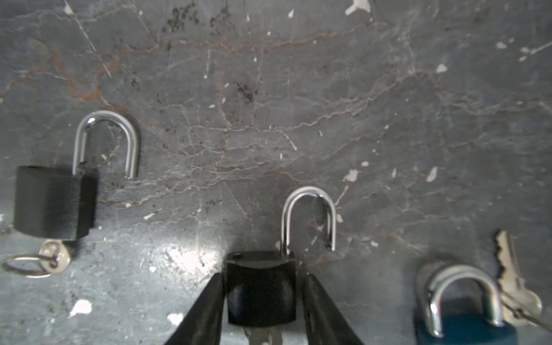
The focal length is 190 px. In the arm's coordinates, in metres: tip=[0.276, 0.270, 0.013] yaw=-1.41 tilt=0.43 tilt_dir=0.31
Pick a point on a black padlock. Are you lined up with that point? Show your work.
Black padlock: at (261, 294)
Where the gripper would land: (261, 282)
Gap right in the image ≈ 0.000 m
Gap up in the image ≈ 0.003 m
Image right, in the arm's axes = (cos(yaw), sin(yaw)) = (cos(-1.41), sin(-1.41)) = (0.160, -0.987)
Image up, in the arm's axes = (-sin(yaw), cos(yaw)) = (0.987, 0.160)
Move = gap right × image right + gap up × image up = 0.000 × (0.160, -0.987) + 0.003 × (0.987, 0.160) = (0.003, 0.000) m
Target = tip + move = (0.276, 0.270) + (0.003, 0.000) = (0.279, 0.270) m
Length of the move = √(0.003² + 0.000²) = 0.003 m
Lined up (within 0.02 m)? 0.003 < 0.02, so yes
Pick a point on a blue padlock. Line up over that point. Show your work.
Blue padlock: at (466, 331)
Where the gripper would land: (261, 282)
Gap right in the image ≈ 0.092 m
Gap up in the image ≈ -0.015 m
Image right, in the arm's axes = (cos(yaw), sin(yaw)) = (cos(-1.41), sin(-1.41)) = (0.160, -0.987)
Image up, in the arm's axes = (-sin(yaw), cos(yaw)) = (0.987, 0.160)
Move = gap right × image right + gap up × image up = 0.092 × (0.160, -0.987) + (-0.015) × (0.987, 0.160) = (0.000, -0.093) m
Target = tip + move = (0.276, 0.270) + (0.000, -0.093) = (0.276, 0.177) m
Length of the move = √(0.000² + (-0.093)²) = 0.093 m
Already lined up (within 0.02 m)? 0.093 ≥ 0.02, so no
